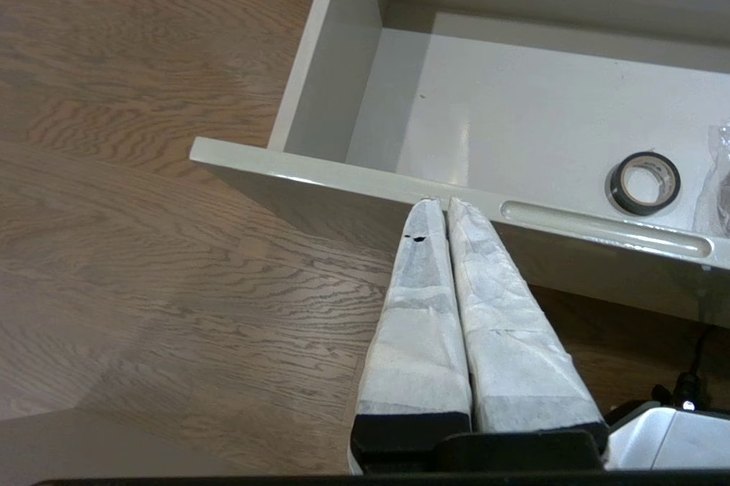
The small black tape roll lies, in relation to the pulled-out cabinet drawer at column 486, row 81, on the right side of it in the image.
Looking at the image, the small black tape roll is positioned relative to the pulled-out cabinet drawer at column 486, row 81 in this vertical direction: down.
